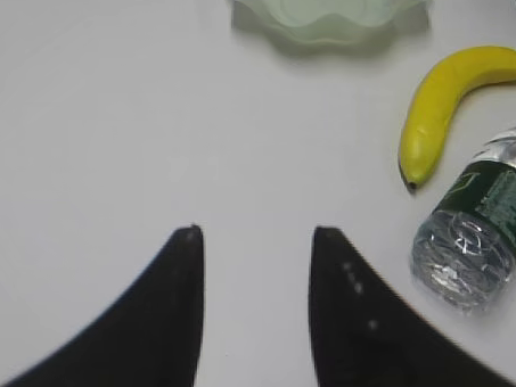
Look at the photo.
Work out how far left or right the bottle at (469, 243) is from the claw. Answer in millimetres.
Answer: right: 134
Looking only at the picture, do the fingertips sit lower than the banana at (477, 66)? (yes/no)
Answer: yes
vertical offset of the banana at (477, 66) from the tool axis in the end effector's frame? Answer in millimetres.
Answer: down: 61
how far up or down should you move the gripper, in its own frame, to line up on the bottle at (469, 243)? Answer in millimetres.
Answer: down: 123
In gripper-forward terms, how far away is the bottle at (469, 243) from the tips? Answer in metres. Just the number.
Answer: 0.193
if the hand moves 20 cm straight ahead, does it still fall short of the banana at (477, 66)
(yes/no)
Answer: yes
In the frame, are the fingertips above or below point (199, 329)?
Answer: above
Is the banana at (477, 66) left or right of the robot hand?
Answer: right
